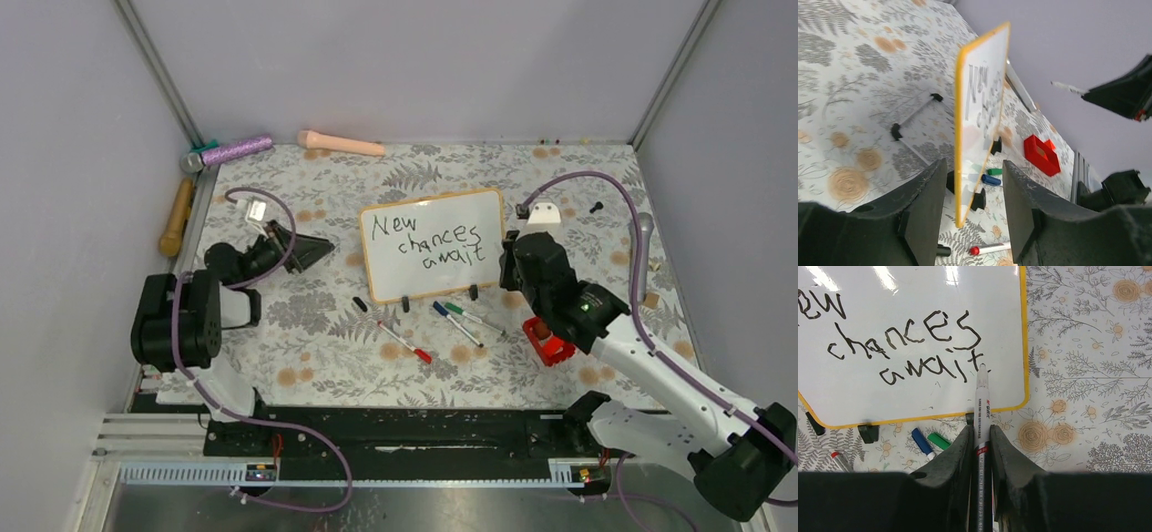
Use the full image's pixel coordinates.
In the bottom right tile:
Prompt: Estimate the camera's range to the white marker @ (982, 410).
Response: Roughly 0.147 m

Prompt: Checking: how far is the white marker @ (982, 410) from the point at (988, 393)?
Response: Roughly 0.016 m

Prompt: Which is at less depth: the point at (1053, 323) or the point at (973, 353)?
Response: The point at (973, 353)

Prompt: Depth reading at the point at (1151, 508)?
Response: Roughly 0.030 m

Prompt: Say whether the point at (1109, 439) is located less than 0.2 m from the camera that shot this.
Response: Nope

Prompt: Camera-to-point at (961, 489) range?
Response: Roughly 0.072 m

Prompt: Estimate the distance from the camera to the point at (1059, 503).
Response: Roughly 0.031 m

